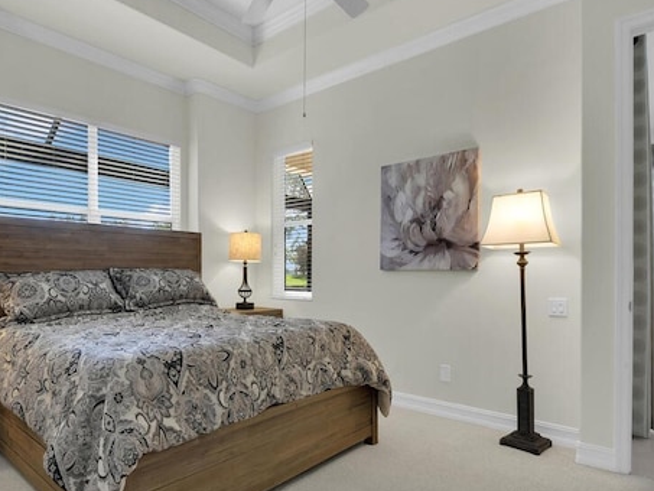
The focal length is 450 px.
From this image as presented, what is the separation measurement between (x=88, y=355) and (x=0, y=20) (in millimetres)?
2923

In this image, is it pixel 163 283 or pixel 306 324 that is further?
pixel 163 283

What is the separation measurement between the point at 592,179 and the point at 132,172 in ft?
11.7

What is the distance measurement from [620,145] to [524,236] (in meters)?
0.65

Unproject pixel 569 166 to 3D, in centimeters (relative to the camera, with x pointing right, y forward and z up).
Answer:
(151, 313, 49)

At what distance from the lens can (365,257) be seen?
405 centimetres

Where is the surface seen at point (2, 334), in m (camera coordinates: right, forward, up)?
(-1.89, 2.41, -0.51)

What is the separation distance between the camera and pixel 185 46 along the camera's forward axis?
377 cm

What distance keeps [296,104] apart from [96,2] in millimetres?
2058

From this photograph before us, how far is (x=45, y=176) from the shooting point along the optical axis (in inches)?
137

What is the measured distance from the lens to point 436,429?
127 inches

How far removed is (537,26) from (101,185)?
139 inches

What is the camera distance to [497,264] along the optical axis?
11.1ft

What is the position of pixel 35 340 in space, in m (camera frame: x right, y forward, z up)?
(-1.51, 2.17, -0.49)

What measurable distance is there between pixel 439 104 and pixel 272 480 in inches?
116

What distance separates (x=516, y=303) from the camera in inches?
129

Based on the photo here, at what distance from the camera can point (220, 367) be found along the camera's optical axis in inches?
74.6

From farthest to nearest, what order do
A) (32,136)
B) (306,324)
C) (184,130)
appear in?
(184,130) > (32,136) > (306,324)

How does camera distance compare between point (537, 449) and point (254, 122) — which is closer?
point (537, 449)

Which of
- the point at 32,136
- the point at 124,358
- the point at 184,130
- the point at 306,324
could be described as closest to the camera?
the point at 124,358

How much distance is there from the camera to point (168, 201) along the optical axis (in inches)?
173

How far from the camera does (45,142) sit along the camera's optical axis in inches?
137

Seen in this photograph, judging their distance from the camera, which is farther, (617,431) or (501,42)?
(501,42)
